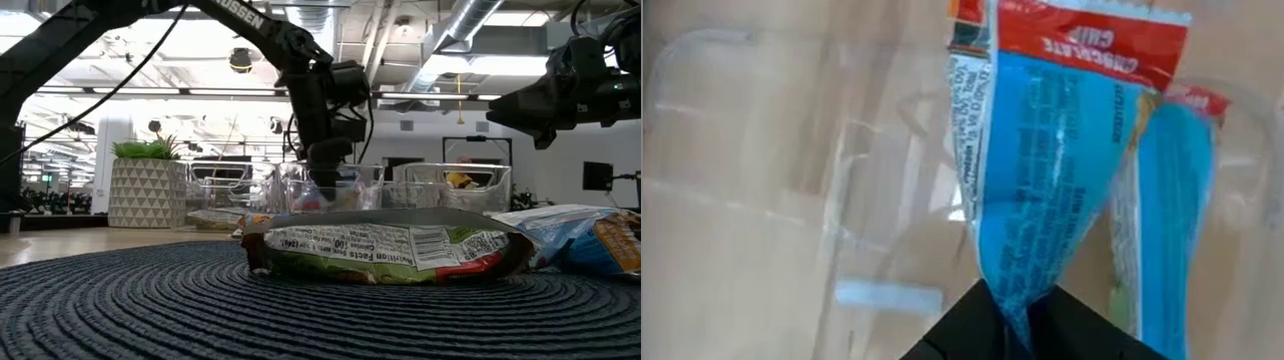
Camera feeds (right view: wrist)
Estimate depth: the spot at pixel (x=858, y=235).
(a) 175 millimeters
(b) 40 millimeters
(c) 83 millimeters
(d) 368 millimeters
a
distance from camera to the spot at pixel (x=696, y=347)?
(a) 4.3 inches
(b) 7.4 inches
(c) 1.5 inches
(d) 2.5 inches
b
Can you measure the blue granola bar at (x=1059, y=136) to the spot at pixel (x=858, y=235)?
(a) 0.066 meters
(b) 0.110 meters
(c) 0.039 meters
b
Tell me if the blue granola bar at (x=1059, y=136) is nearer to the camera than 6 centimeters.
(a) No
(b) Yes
a
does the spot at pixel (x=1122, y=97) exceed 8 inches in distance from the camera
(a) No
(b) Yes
a
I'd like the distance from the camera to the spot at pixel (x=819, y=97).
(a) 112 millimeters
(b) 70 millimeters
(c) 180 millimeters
c
